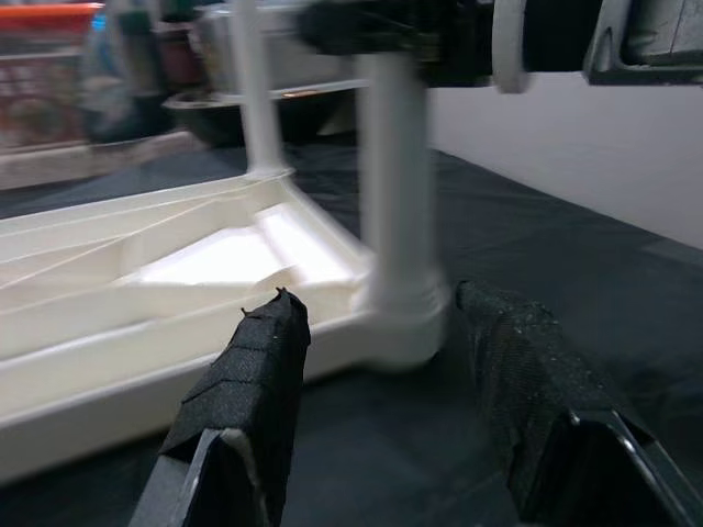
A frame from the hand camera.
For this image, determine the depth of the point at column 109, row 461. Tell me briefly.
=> That's 189 millimeters.
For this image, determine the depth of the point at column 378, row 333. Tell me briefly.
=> That's 226 millimeters.
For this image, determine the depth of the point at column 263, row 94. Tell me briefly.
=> That's 448 millimeters.
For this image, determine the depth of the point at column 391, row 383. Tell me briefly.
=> That's 222 millimeters.
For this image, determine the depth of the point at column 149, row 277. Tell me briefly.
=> That's 326 millimeters.
